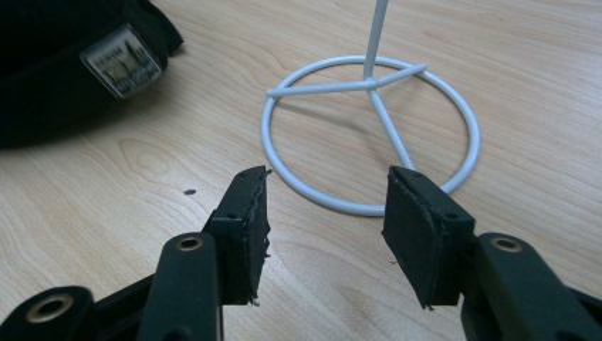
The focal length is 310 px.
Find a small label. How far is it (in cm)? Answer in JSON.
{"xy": [119, 60], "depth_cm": 17.9}
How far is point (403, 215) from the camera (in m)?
0.09
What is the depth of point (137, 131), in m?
0.20
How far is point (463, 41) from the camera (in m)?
0.25
